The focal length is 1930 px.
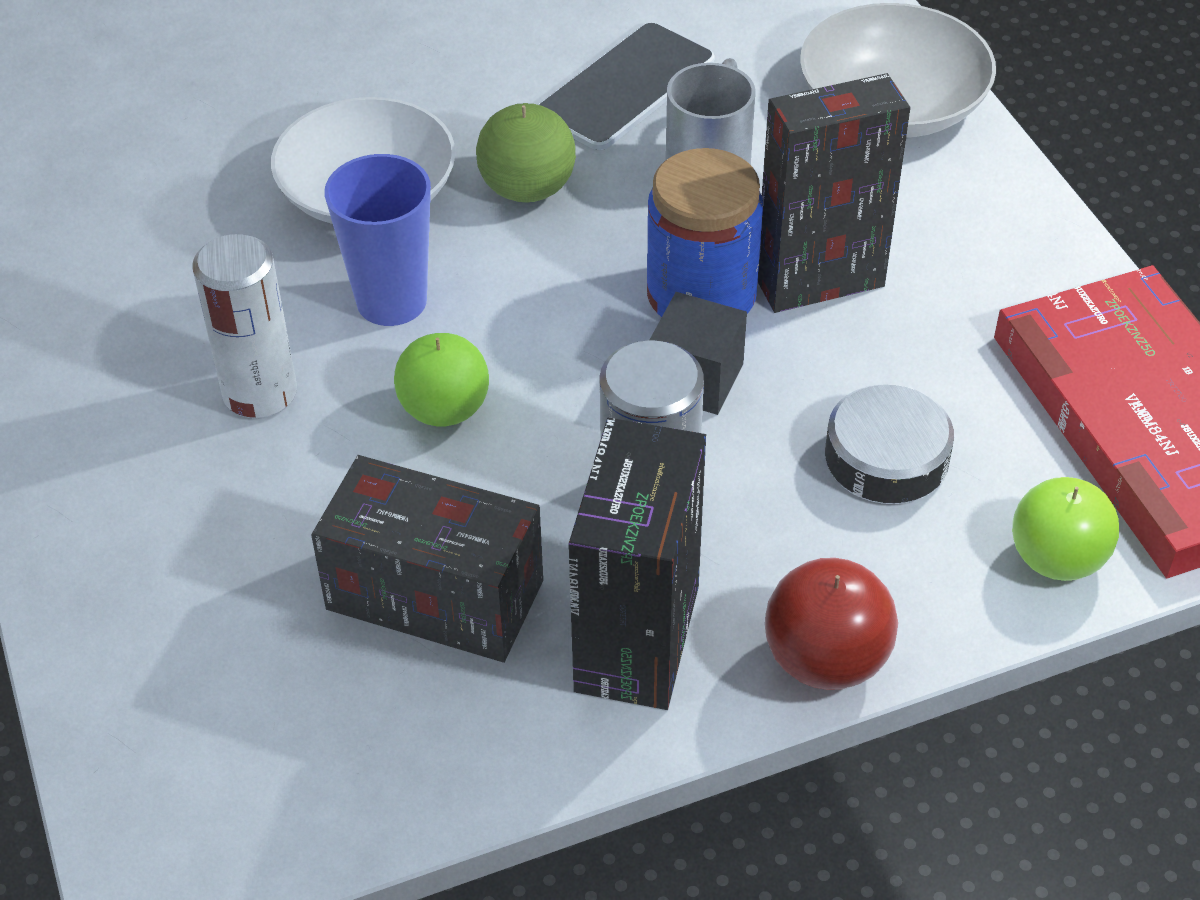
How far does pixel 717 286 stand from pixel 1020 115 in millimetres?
1338

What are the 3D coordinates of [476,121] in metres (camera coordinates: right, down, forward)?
(-0.101, -0.267, 1.572)

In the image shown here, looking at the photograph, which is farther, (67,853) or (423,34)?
(423,34)

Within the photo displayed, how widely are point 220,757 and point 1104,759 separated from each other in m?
1.056

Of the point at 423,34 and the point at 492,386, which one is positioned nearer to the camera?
the point at 492,386

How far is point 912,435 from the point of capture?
1.300 metres

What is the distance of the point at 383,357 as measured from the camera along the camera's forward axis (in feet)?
4.593

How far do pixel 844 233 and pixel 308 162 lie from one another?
43.3cm

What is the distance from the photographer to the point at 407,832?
114.6cm

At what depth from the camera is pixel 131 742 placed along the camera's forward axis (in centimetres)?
118.8

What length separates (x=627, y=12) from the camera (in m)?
1.666

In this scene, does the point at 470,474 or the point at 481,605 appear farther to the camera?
the point at 470,474

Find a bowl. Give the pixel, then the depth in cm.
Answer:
(355, 137), 154.0 cm

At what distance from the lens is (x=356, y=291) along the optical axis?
1.403 meters

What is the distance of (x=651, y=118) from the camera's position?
5.160ft

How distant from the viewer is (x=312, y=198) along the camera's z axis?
4.927ft

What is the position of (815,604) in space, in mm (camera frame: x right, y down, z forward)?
(130, 93, 1162)

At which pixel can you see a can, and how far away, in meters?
(245, 325), 1.288 meters

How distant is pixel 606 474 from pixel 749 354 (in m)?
0.304
